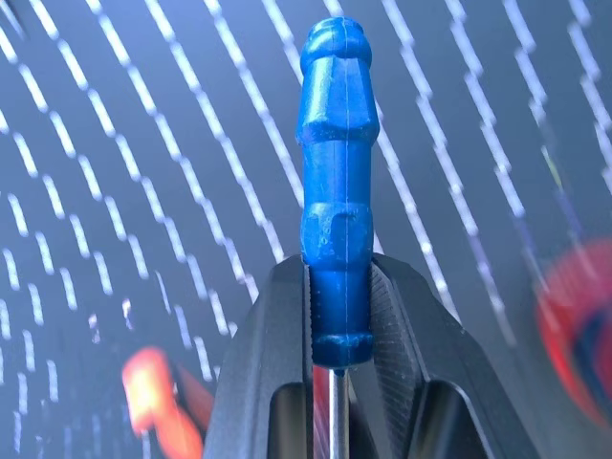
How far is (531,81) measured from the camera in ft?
0.487

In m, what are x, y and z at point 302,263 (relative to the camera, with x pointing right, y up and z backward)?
(-0.001, -0.008, -0.089)

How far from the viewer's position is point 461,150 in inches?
6.17

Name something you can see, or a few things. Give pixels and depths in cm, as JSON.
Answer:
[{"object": "blue-handled screwdriver", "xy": [337, 182], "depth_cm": 9.1}]

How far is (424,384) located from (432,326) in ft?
0.037

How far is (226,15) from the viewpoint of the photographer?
5.96 inches

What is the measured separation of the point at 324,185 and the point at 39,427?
217 millimetres

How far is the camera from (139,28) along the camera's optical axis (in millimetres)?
154

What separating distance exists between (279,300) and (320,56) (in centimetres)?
6.3

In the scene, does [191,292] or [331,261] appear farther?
[191,292]

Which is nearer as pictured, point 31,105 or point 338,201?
point 338,201

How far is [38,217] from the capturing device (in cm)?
17.4

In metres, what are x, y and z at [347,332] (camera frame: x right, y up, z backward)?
(0.010, -0.023, -0.087)

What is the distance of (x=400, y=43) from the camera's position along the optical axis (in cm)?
14.9

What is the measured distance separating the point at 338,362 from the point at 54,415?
19.2 cm

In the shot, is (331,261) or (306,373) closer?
(306,373)

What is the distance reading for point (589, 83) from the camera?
146 millimetres

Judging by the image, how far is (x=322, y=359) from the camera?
0.088 meters
